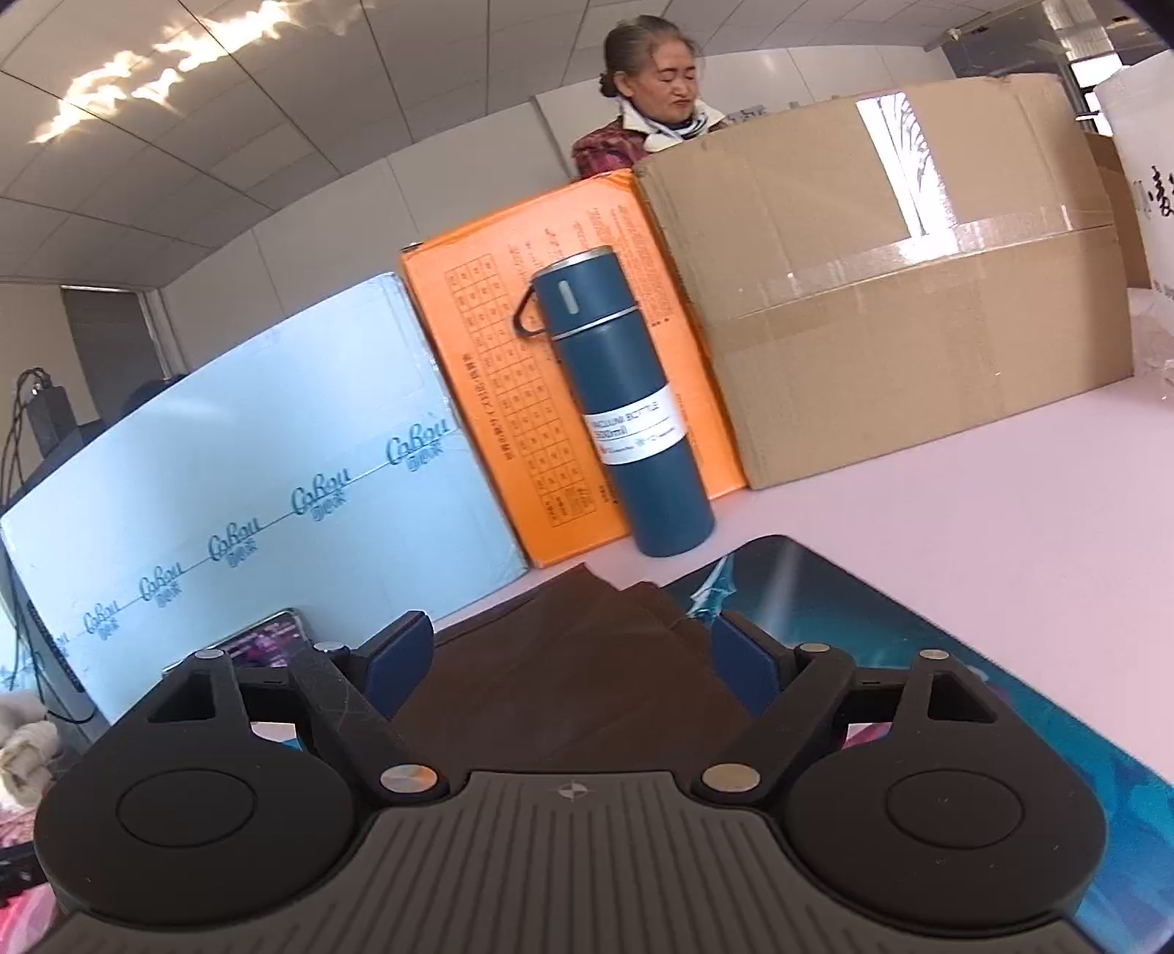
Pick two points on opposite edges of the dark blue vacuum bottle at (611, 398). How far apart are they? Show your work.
Physical size ≈ 22.6 cm
Opposite edges: (553, 263), (678, 553)
Apparent size = sqrt((678 - 553)^2 + (553 - 263)^2) = 316 px
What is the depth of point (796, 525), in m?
0.368
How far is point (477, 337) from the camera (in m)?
0.422
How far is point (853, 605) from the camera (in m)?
0.262
